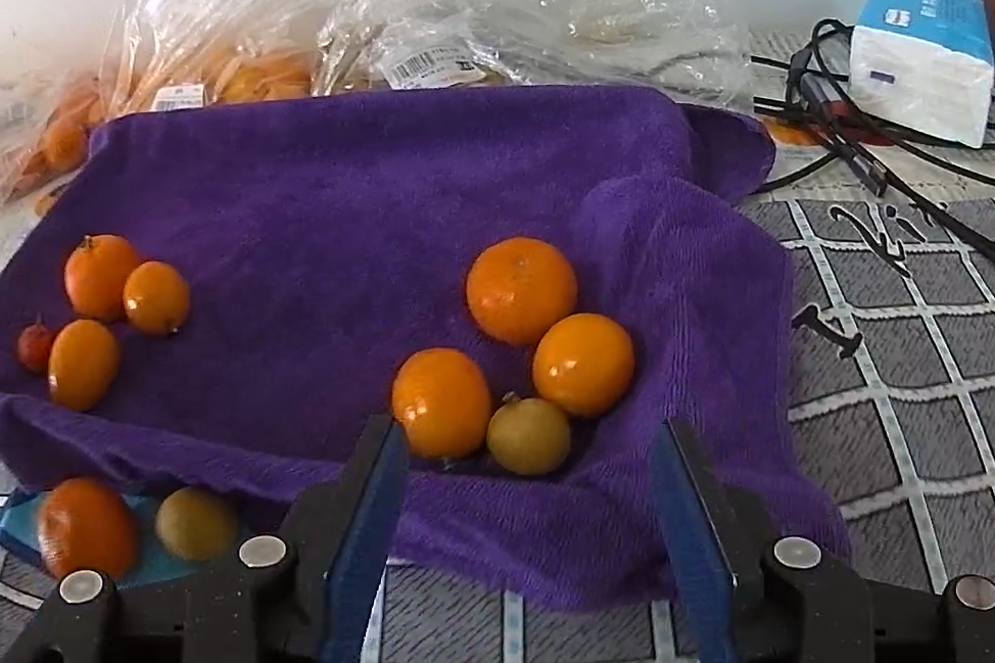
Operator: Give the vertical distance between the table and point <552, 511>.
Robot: It's 34 mm up.
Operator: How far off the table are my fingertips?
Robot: The drop is 67 mm.
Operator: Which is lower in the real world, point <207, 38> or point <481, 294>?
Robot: Point <481, 294> is lower.
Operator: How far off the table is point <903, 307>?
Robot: It's 0 mm up.
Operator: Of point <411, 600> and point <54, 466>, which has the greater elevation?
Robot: Point <54, 466> is higher.
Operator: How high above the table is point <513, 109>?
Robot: It's 26 mm up.
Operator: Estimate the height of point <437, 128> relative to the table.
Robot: Its height is 19 mm.
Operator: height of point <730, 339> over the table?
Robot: Its height is 26 mm.
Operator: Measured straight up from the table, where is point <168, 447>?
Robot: Its height is 36 mm.
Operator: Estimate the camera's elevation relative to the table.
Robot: It's 184 mm up.
